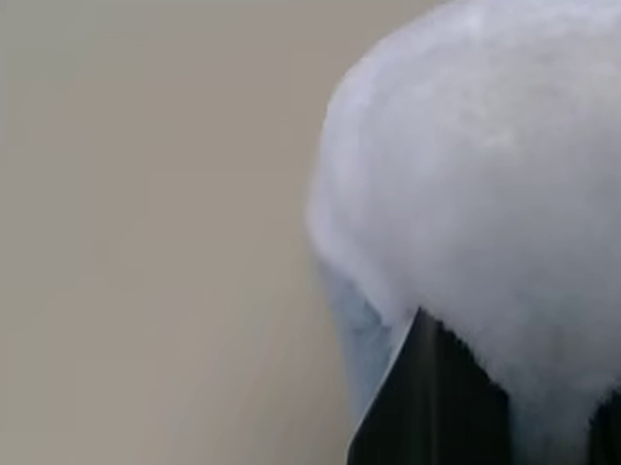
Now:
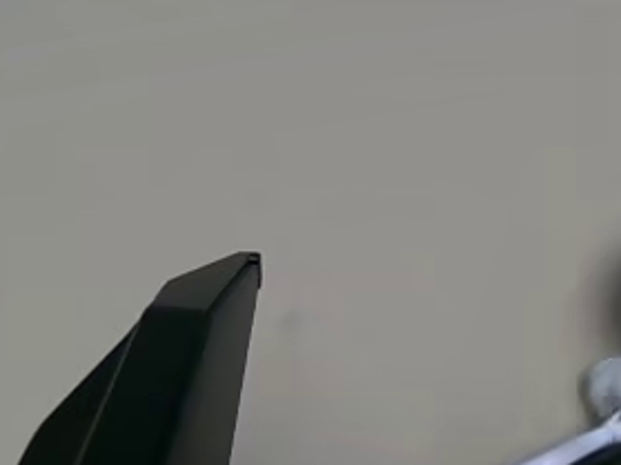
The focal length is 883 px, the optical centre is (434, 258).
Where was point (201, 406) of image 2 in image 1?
on the gripper
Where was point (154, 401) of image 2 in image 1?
on the gripper
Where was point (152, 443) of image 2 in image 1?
on the gripper
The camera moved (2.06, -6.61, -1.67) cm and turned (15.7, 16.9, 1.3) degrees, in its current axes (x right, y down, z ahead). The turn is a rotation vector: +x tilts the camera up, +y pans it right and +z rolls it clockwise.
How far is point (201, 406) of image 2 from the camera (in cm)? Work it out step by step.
Same point in image 1: it moves with the camera, so can't triangulate
Estimated depth ~ 9.6 cm
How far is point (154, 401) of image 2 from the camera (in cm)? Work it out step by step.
Same point in image 1: it moves with the camera, so can't triangulate
Estimated depth ~ 8.8 cm
